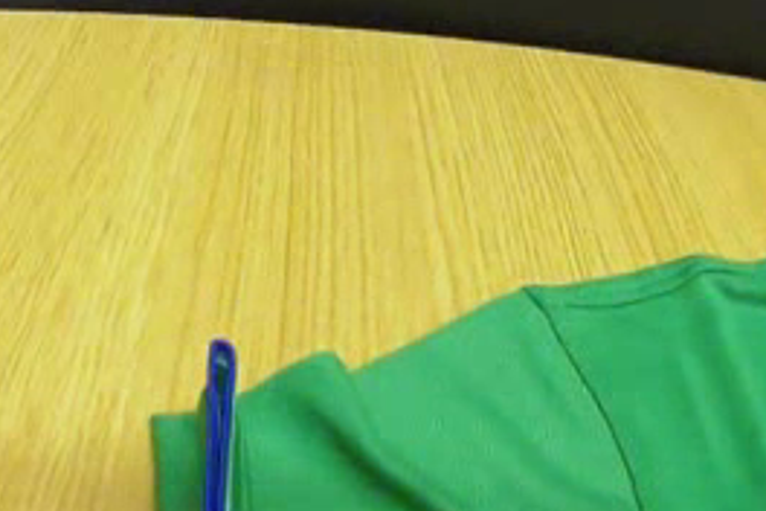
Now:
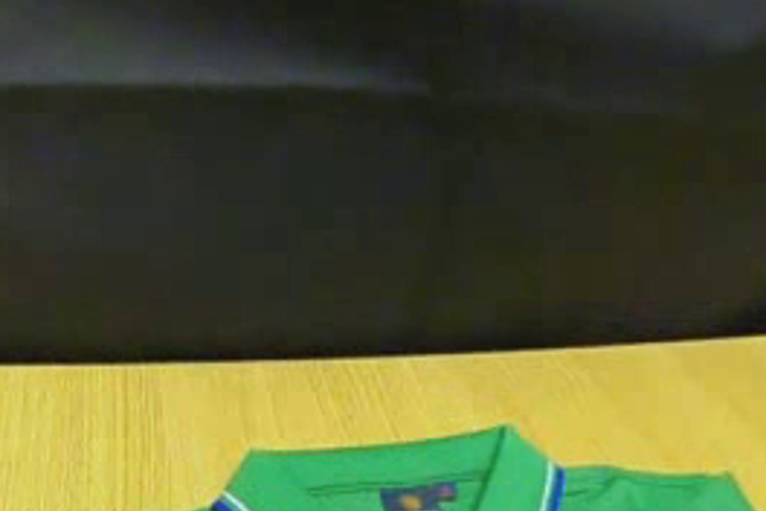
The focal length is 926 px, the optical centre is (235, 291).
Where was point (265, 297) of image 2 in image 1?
[762, 2]
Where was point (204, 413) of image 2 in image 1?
[705, 129]
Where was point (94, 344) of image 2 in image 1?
[529, 33]
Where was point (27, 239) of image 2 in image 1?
out of view
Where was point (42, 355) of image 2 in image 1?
[453, 41]
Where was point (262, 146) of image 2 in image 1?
out of view
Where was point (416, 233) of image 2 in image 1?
out of view
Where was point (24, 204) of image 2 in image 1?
out of view
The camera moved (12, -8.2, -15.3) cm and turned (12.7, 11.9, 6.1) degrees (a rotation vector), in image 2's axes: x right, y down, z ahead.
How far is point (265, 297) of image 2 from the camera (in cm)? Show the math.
Match in image 1: (762, 2)
Lens distortion: too large to triangulate
Depth by eye ≈ 55.1 cm
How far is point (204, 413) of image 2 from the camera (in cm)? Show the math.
Match in image 1: (705, 129)
Lens distortion: too large to triangulate
Depth by eye ≈ 50.2 cm
